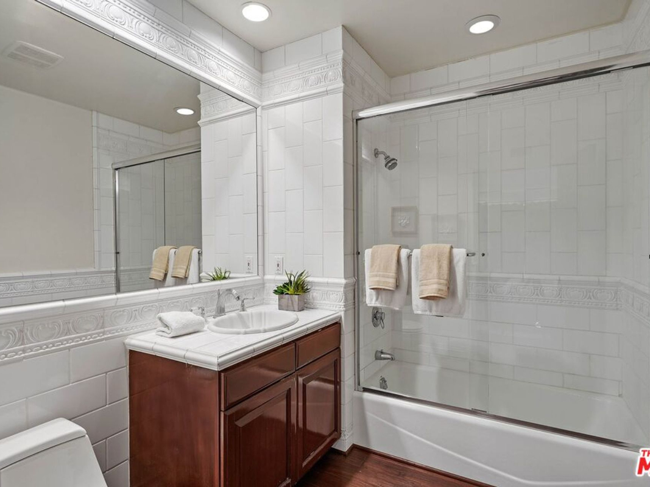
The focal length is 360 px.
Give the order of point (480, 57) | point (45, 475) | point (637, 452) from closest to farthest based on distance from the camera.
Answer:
point (45, 475) → point (637, 452) → point (480, 57)

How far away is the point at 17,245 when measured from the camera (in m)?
1.27

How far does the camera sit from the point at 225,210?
2153 millimetres

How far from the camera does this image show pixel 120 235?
5.20 feet

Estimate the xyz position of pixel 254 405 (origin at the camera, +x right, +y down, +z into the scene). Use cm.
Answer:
(-28, 65, 145)

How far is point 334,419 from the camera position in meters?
2.03

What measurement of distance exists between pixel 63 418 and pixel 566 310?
2.43 metres

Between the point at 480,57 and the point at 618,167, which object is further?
the point at 480,57

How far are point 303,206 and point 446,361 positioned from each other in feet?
4.08

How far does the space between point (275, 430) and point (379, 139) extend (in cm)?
165

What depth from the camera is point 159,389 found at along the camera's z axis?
1.46 m

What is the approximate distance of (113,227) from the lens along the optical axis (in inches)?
61.3

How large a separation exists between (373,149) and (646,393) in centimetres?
177

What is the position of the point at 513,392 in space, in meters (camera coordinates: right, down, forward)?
(1.02, 0.80, 1.96)

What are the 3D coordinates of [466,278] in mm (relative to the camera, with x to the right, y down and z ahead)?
(742, 184, 1912)

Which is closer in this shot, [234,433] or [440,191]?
[234,433]

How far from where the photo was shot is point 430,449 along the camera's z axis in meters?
1.96

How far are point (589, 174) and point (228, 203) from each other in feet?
6.53

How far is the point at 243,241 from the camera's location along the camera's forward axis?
7.35 ft

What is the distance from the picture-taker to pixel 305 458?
1.78m

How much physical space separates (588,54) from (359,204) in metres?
1.67

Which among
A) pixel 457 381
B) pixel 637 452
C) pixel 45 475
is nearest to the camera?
pixel 45 475

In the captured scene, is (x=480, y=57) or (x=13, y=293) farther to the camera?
(x=480, y=57)
